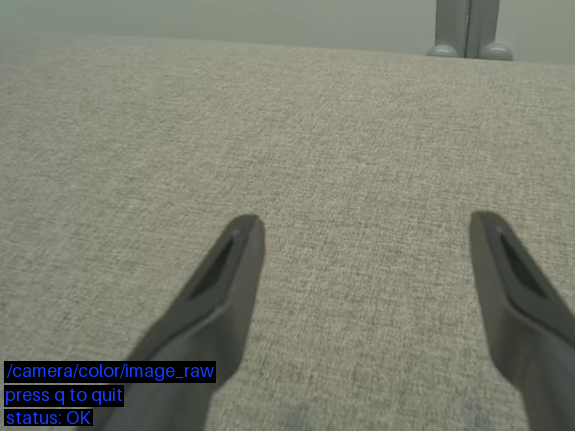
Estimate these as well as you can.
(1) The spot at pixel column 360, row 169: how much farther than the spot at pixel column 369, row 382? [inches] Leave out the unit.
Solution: 2.5
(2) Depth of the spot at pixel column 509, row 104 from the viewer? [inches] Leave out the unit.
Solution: 8.9
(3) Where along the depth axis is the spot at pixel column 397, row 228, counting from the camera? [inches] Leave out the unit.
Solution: 6.8
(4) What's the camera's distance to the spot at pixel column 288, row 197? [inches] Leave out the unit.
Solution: 7.6
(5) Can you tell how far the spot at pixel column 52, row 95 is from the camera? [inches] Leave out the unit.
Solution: 11.1
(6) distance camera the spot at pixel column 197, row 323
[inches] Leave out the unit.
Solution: 3.2
